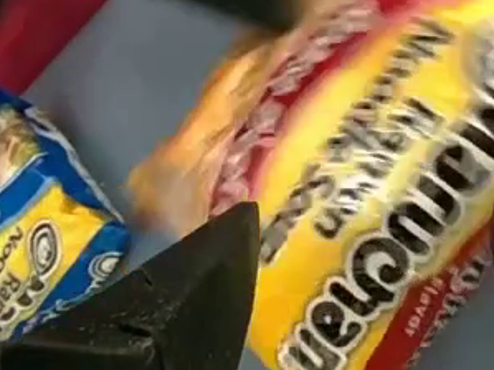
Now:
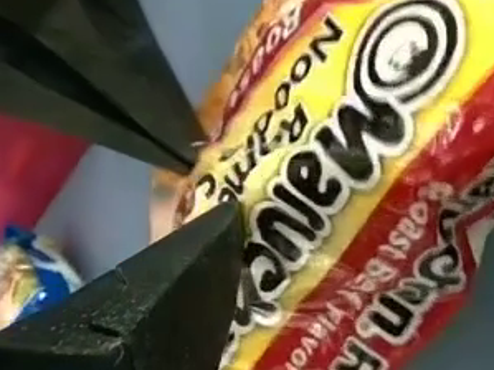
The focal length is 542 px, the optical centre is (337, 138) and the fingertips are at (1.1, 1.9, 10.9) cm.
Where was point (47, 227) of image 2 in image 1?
[36, 95]
